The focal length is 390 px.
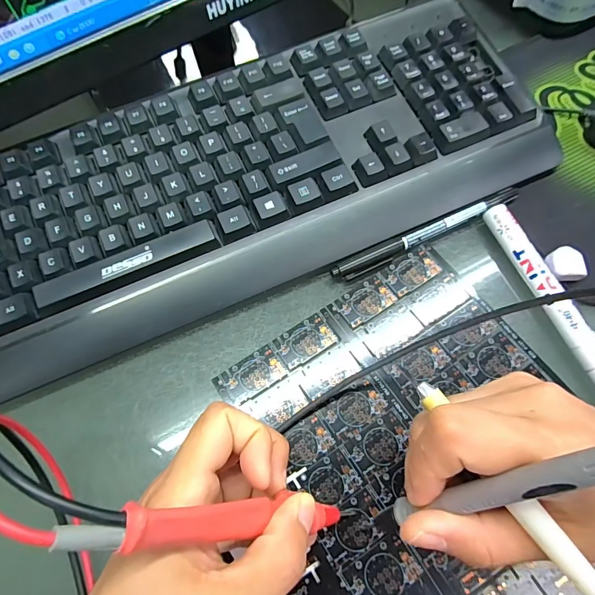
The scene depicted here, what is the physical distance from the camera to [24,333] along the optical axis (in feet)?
0.744

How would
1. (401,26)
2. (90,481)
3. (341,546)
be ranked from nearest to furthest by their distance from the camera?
(341,546) → (90,481) → (401,26)

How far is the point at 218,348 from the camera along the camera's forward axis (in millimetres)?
247

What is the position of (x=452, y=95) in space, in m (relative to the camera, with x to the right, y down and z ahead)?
(0.106, -0.139, 0.283)

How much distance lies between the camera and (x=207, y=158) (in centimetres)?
25.8

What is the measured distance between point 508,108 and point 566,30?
0.475ft

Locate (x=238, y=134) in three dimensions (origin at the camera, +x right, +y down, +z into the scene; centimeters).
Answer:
(-4.0, -10.8, 26.4)

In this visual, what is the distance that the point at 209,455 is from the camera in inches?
6.26

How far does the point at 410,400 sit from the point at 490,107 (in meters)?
0.208

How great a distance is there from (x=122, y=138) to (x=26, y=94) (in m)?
0.060

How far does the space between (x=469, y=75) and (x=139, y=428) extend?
0.324 m

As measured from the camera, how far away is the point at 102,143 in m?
0.259

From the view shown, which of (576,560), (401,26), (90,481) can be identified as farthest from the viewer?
(401,26)

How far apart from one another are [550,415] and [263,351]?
0.483 feet

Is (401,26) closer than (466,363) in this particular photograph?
No

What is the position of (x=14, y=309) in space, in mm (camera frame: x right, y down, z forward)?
(-168, 7, 223)

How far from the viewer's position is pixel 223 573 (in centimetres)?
14.0

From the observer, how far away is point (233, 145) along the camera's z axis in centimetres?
26.2

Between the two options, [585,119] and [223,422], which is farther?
[585,119]

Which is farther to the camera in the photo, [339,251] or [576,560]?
[339,251]

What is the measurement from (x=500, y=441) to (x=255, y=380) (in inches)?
5.28

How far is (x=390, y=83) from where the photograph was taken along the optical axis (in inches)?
11.24

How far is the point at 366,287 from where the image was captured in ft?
0.850
